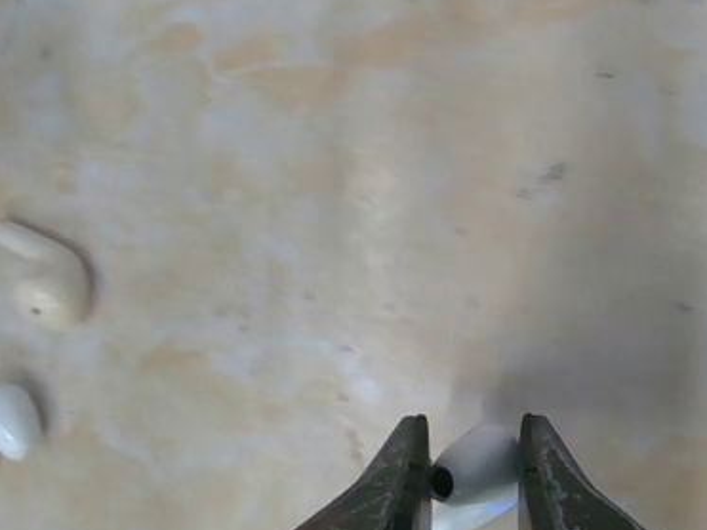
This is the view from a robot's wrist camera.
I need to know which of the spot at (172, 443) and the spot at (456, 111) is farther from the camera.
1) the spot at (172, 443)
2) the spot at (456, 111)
1
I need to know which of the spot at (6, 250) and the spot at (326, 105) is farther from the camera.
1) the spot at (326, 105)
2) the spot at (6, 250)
2
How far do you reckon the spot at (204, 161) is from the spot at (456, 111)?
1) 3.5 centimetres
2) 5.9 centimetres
2
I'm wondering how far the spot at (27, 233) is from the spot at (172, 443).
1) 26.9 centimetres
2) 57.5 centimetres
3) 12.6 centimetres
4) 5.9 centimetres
4
